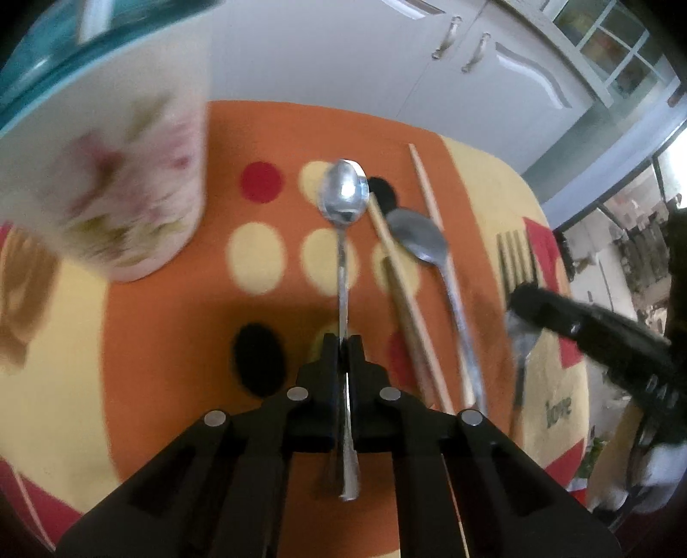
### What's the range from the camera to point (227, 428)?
6.2 cm

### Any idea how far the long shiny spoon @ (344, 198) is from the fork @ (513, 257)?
15.9 cm

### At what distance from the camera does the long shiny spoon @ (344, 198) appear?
14.8 cm

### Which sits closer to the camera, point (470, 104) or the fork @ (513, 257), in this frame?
the fork @ (513, 257)

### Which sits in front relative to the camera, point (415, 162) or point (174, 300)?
point (174, 300)

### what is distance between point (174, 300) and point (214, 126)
13.7 cm

